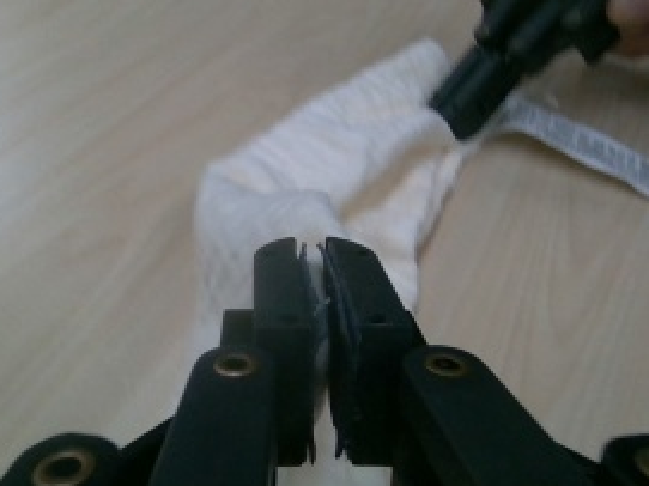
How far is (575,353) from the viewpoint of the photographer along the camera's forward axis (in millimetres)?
208

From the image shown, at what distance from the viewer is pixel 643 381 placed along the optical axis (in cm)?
20.4

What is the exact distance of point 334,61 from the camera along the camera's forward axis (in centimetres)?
31.4

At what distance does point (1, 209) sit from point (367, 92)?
0.608 feet

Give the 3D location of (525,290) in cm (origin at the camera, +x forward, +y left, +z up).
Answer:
(22.4, -8.1, -2.0)

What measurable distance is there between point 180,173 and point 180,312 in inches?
3.00

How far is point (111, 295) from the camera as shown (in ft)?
0.634

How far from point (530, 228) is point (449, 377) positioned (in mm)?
198

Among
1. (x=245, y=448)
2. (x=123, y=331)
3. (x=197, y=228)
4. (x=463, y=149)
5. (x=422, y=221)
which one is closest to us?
(x=245, y=448)

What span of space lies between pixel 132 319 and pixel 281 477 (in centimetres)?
7.8

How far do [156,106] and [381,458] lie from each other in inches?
9.38

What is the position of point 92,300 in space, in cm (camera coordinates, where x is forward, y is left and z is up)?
(19.1, 9.0, -2.2)

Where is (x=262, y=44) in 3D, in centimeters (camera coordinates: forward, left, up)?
(31.7, 3.9, 12.2)

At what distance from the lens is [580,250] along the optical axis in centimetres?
24.3

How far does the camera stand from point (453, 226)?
24.1cm

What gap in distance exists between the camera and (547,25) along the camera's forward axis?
0.809ft

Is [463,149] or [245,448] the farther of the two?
[463,149]

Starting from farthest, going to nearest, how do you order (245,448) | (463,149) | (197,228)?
(463,149) → (197,228) → (245,448)

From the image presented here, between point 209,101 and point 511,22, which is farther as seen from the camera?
point 209,101

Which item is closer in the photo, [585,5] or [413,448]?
[413,448]

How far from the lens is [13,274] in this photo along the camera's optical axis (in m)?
0.194

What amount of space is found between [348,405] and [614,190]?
0.800ft

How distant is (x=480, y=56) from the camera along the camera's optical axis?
26.1 cm
